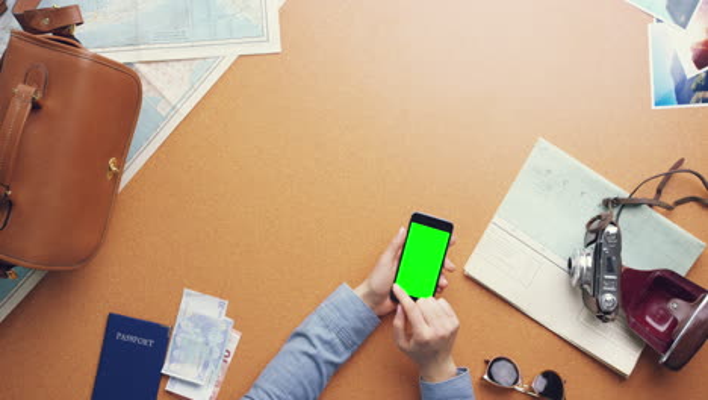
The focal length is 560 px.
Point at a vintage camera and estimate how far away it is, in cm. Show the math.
Position in the image: (599, 268)
Opposite edges: (598, 218), (601, 320)
Span in the image = √((601 − 598)² + (320 − 218)²) = 102 px
Real span ≈ 13.9 cm
Distance from the camera = focal length × real span ÷ span in the image = 560 × 13.9 ÷ 102 = 76.3 cm
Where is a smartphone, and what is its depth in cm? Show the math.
Position in the image: (422, 255)
Opposite edges: (412, 297), (433, 217)
Span in the image = √((433 − 412)² + (297 − 217)²) = 83 px
Real span ≈ 11.5 cm
Distance from the camera = focal length × real span ÷ span in the image = 560 × 11.5 ÷ 83 = 77.6 cm
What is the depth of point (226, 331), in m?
0.825
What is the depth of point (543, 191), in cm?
83.3
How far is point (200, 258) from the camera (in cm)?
83.7
